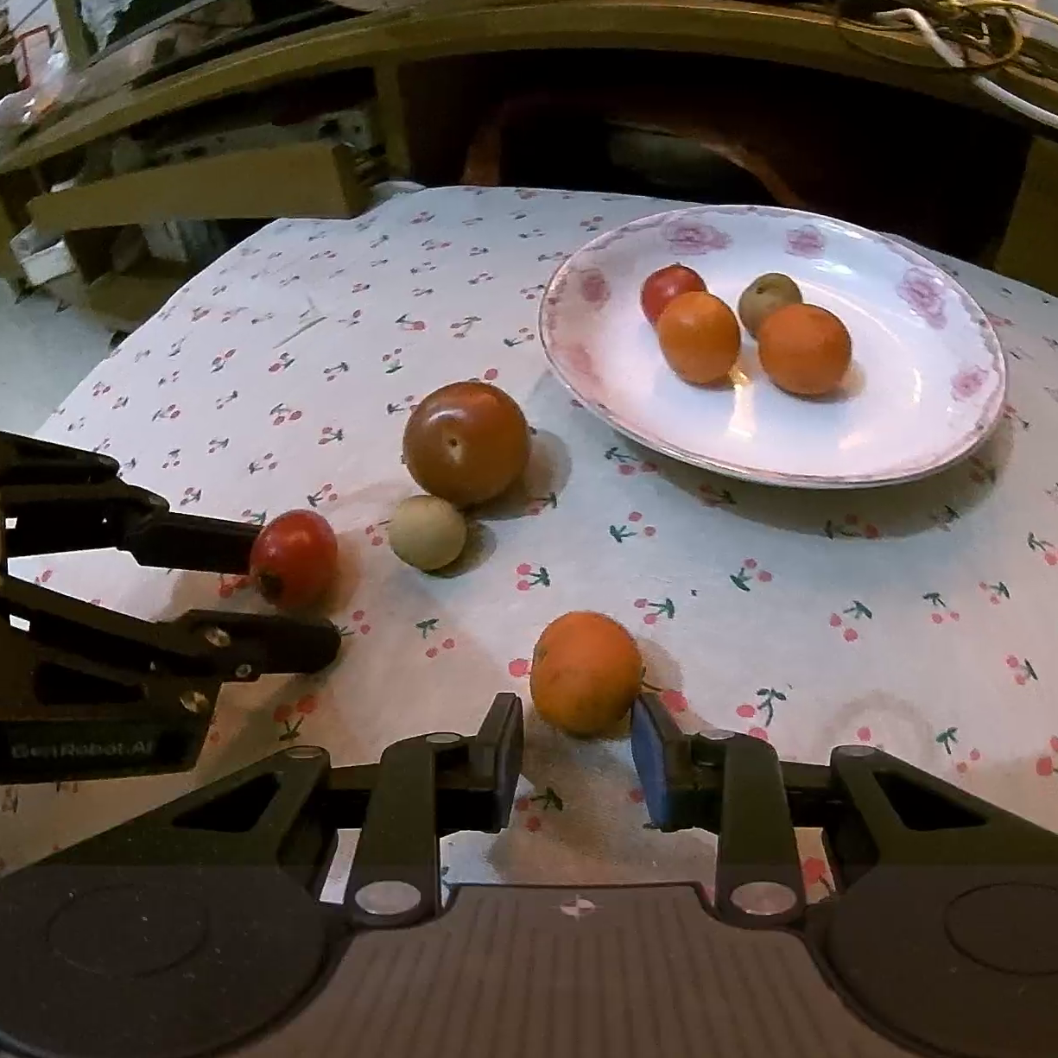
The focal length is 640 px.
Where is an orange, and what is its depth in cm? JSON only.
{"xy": [586, 674], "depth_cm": 13.8}
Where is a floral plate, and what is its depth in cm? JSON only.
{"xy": [958, 432], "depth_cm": 18.9}
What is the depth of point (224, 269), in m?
0.36
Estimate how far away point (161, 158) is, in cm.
45.3
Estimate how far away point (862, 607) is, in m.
0.18
